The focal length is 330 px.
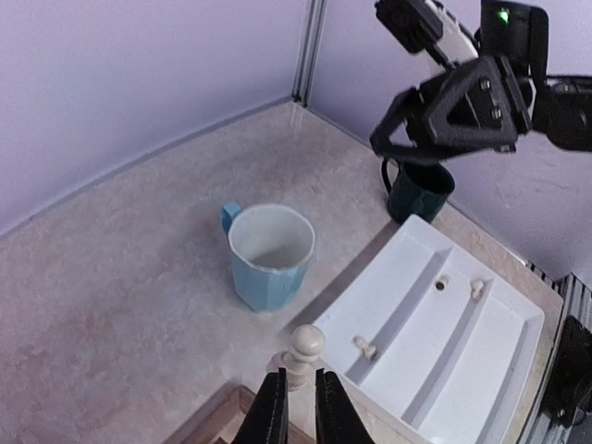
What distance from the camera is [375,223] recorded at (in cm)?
49.7

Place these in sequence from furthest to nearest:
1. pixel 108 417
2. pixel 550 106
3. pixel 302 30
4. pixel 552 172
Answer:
pixel 302 30, pixel 552 172, pixel 108 417, pixel 550 106

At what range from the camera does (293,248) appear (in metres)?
0.350

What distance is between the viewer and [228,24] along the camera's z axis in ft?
1.656

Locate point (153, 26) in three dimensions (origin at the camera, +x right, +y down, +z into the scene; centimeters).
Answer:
(-22.0, -30.0, 40.5)

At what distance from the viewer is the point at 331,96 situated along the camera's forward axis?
723mm

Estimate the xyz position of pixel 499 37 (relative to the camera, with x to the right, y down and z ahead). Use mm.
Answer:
(164, -149, 199)

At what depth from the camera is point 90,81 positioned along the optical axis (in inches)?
15.20

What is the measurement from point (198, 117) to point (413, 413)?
1.993 feet

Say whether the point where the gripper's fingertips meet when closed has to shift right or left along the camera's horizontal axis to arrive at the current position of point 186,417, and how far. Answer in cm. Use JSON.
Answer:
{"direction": "left", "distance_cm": 11.4}

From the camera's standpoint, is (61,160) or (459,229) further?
(459,229)

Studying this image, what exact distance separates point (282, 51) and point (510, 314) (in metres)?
0.666

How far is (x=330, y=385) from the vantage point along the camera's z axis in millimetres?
82

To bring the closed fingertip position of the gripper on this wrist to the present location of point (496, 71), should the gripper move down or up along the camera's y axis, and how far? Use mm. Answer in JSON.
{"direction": "up", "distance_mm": 157}

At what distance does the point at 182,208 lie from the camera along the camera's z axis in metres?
0.461

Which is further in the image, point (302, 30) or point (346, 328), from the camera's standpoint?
point (302, 30)

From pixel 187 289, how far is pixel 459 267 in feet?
1.267

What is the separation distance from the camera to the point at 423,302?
1.340ft

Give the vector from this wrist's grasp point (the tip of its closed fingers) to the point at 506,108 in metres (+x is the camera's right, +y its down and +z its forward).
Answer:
(0.144, -0.129, 0.090)

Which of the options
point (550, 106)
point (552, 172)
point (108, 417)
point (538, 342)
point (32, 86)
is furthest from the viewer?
point (552, 172)

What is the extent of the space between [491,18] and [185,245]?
1.404 ft

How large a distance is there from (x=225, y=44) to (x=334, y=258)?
0.426 meters

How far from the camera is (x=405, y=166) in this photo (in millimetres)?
474

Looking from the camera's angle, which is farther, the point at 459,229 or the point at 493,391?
the point at 459,229

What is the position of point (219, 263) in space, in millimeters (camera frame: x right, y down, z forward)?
(-100, 52, 411)

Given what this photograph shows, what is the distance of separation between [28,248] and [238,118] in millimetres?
474

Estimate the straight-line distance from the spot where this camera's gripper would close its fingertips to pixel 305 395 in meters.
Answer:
0.259
